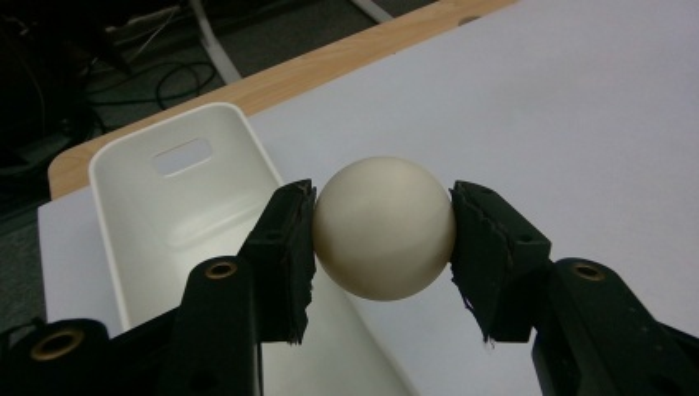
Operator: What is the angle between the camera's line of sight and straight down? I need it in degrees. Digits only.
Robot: 36
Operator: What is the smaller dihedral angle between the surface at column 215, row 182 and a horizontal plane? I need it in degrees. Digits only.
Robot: 83
